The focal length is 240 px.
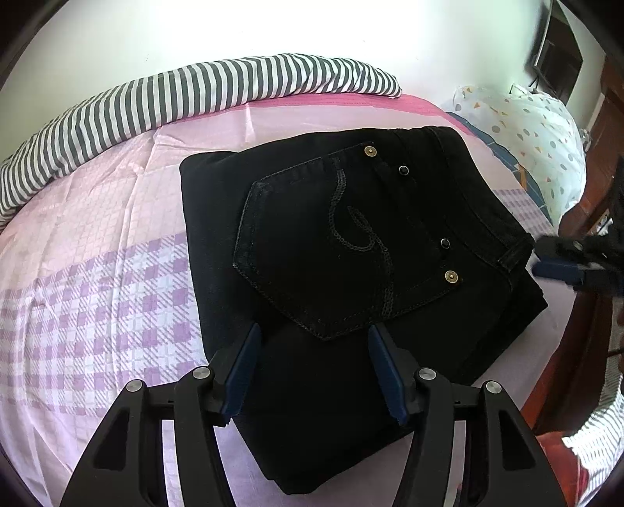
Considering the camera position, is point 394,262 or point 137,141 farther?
point 137,141

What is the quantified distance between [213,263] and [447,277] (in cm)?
14.9

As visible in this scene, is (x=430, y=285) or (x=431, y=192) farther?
(x=431, y=192)

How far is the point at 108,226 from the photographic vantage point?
177 mm

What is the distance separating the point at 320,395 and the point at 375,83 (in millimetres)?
549

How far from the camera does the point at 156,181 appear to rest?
215 millimetres

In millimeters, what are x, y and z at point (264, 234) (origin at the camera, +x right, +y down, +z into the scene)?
(-29, -18, 138)

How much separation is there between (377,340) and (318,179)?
10.6cm

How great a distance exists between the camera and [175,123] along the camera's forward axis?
11.34 inches

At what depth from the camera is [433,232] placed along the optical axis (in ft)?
0.51

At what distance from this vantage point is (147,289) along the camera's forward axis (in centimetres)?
15.3

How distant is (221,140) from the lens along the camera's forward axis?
26.3 centimetres

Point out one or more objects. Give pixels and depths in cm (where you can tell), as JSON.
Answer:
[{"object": "white patterned pillow", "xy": [538, 133]}, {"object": "bed sheet", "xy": [98, 281]}, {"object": "striped blanket", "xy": [195, 94], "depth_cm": 26.7}]

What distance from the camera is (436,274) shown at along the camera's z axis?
14.5 cm

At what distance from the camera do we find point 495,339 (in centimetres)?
13.0

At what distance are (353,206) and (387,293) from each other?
59 millimetres

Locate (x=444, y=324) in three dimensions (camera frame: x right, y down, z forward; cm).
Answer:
(8.0, 3.6, 13.0)
